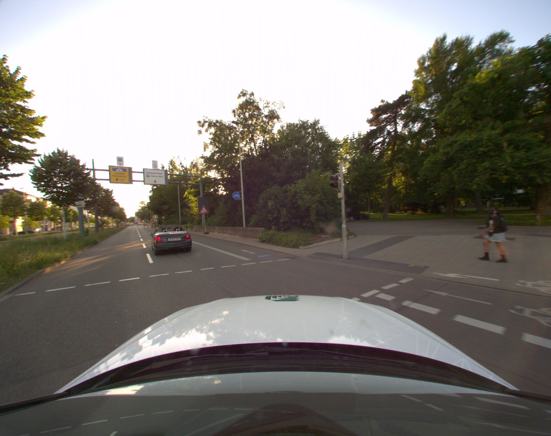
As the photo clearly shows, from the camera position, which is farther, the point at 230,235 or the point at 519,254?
the point at 230,235

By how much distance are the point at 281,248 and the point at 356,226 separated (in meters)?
13.4

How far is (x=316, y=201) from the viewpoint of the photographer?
12.8 m

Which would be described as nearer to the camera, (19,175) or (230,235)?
(19,175)

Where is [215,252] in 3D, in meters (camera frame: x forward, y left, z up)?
(10.33, 3.22, -1.76)

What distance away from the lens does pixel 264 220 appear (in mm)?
14393

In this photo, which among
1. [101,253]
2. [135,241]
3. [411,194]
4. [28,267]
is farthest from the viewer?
[411,194]

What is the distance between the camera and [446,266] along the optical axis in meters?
5.89

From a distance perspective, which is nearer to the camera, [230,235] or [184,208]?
[230,235]

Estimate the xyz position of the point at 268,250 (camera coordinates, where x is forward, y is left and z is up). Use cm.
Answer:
(1051, 55, -167)

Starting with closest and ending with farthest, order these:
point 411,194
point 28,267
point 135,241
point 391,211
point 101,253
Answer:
point 28,267
point 101,253
point 135,241
point 411,194
point 391,211

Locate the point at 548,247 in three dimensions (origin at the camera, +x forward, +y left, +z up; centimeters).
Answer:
(699, -912, -104)

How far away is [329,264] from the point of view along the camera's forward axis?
22.6ft

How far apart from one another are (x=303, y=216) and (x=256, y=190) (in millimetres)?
6212

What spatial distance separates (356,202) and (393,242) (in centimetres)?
3402

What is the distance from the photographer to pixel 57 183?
47.2 feet

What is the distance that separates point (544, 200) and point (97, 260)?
29188mm

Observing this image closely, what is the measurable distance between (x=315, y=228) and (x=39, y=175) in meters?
18.7

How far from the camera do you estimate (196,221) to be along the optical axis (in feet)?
111

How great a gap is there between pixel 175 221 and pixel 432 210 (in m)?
57.9

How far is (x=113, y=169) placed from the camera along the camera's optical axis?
66.3 ft

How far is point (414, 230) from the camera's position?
1444 centimetres

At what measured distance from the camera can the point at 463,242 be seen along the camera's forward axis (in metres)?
9.04
